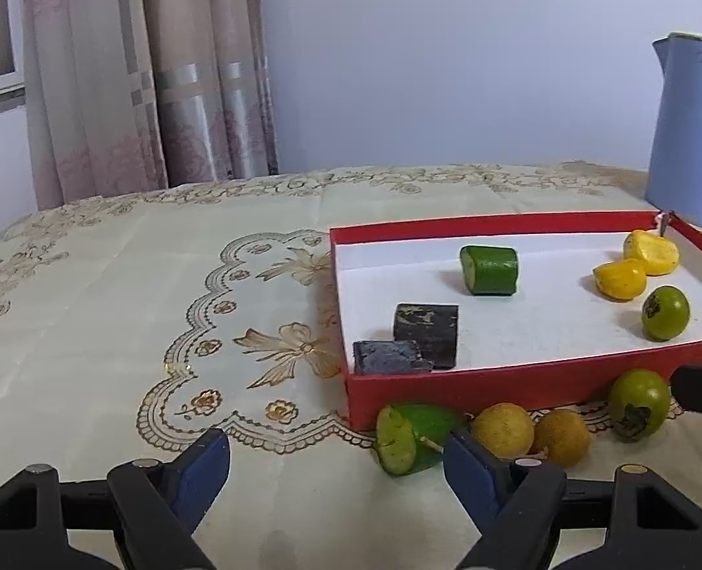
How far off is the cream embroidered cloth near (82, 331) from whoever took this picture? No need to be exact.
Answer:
13 inches.
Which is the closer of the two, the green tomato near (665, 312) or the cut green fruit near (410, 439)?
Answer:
The cut green fruit.
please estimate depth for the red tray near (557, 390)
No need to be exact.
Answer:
9 inches.
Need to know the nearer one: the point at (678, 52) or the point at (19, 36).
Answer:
The point at (678, 52).
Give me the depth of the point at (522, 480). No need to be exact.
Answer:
4 inches.
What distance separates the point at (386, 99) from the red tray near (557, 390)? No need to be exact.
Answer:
46 inches.
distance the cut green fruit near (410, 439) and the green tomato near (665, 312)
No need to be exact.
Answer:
8 inches.
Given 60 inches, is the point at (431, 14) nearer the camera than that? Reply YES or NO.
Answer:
YES.
